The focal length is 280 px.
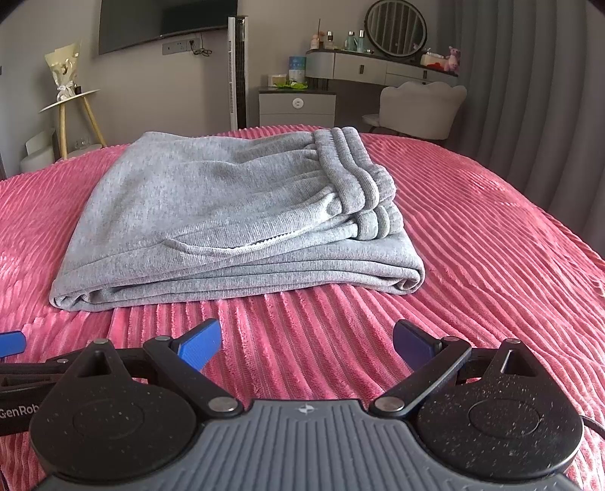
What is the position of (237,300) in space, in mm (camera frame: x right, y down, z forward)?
(-53, 33, 209)

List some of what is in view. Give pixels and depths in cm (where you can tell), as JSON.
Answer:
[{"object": "tower fan", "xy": [238, 71], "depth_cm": 124.7}, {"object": "round mirror", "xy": [395, 25]}, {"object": "white chair", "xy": [420, 110], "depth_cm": 112.2}, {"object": "round side table", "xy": [62, 129]}, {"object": "pants", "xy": [226, 219], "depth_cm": 19.7}, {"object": "bedside cabinet", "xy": [297, 103], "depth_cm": 125.6}]

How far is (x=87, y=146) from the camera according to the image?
1434 mm

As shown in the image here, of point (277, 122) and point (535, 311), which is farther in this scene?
point (277, 122)

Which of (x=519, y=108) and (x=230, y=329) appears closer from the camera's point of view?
(x=230, y=329)

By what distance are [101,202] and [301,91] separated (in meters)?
1.29

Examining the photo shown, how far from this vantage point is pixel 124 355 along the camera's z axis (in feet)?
0.24

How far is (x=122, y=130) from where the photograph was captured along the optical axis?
1488 mm

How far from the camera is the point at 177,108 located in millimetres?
1507

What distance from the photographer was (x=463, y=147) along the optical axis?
1302mm

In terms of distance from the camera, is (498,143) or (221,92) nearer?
(498,143)

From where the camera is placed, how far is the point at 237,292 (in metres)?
0.20

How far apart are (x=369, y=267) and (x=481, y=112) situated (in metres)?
1.44

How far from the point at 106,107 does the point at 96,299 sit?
1.98 m

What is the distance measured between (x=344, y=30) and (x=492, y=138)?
103.4 centimetres

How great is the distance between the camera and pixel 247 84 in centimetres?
130.7

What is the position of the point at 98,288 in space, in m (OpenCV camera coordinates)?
(-0.164, 0.025, 0.177)

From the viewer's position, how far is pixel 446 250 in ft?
0.89
